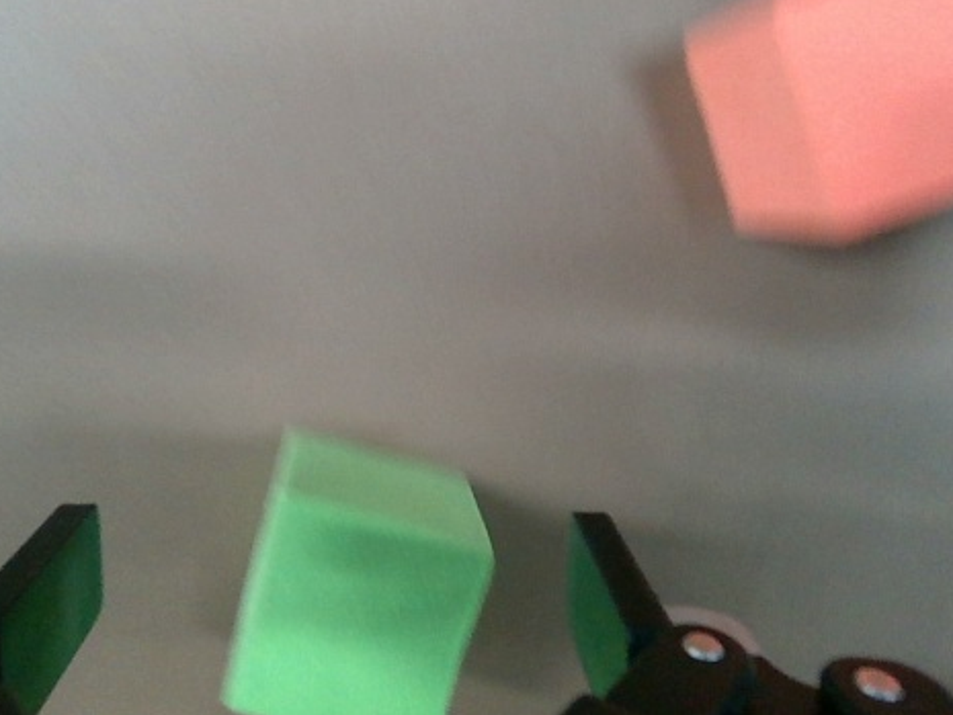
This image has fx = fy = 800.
If the photo is cropped starting at the upper edge, would the green block @ (371, 560) be removed before the pink block @ (863, 89)?

no

From the camera's view, if the gripper moved a little rightward, would the space between it and the pink block @ (863, 89) get smaller or larger?

smaller

To drag the pink block @ (863, 89) away from the centre of the photo, which way should it be pulled, right or left?

right

